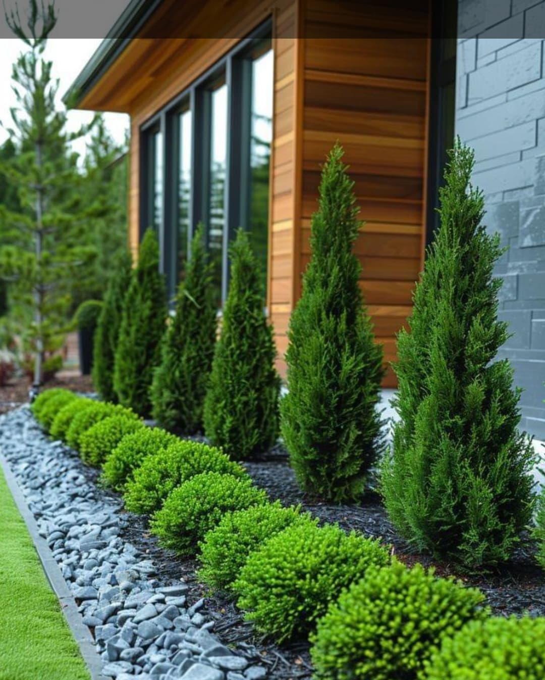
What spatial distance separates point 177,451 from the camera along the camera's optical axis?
167 inches

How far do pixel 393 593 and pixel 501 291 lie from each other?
264 cm

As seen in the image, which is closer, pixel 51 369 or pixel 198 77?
pixel 198 77

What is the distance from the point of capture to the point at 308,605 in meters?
2.64

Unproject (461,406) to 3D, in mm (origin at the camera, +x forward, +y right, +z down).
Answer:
(3248, 828, 292)

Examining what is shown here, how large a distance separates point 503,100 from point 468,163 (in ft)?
5.01

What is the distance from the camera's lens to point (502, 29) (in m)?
4.46

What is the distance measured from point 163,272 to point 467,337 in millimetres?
8005

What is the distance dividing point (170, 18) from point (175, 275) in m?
3.66

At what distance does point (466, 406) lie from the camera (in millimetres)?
3207

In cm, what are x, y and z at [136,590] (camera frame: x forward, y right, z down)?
(327, -60, 110)

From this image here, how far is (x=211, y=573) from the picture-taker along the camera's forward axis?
10.3 feet

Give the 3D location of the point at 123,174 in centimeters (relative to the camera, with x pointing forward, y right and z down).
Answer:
(2031, -406, -453)

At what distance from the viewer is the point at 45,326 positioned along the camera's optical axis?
1116 centimetres

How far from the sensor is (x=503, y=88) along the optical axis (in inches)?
177

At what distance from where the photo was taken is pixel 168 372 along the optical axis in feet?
22.4

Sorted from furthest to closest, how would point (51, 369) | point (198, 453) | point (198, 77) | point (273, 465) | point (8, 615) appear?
point (51, 369), point (198, 77), point (273, 465), point (198, 453), point (8, 615)

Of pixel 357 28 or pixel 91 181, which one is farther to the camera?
pixel 91 181

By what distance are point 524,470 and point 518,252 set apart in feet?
5.15

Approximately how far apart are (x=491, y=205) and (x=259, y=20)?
352 centimetres

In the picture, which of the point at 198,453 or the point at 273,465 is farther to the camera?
the point at 273,465

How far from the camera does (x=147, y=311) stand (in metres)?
7.79

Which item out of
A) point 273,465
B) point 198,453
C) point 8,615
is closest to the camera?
point 8,615
